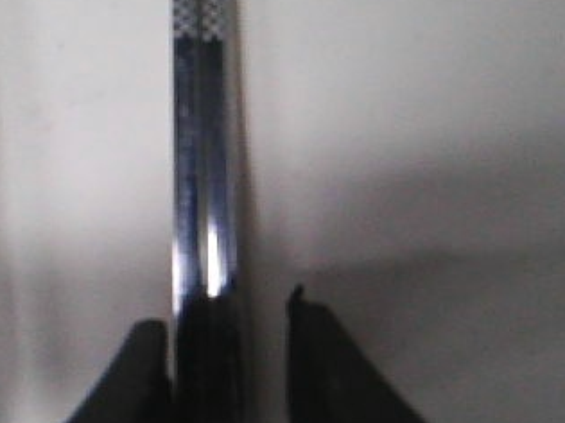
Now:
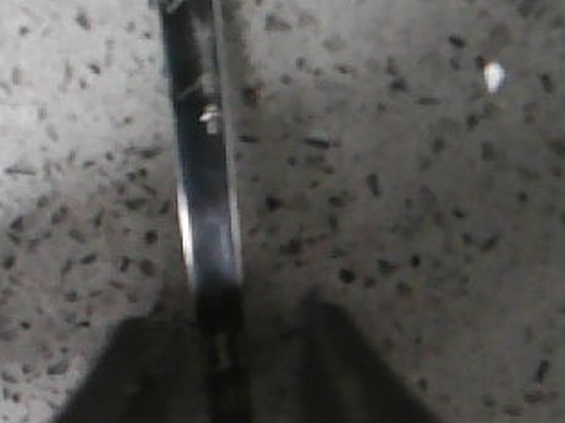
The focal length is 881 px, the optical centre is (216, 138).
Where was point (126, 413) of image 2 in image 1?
on the gripper
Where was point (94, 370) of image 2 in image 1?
on the gripper
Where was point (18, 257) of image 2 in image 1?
out of view
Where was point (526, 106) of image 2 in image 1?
out of view
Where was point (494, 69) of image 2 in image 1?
out of view
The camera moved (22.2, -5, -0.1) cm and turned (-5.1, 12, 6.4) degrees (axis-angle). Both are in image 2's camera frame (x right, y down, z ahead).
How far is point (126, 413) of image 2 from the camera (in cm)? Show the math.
Same point in image 1: it moves with the camera, so can't triangulate
Depth by eye ≈ 9.9 cm
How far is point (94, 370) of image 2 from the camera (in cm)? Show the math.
Same point in image 1: it moves with the camera, so can't triangulate
Depth by eye ≈ 9.8 cm
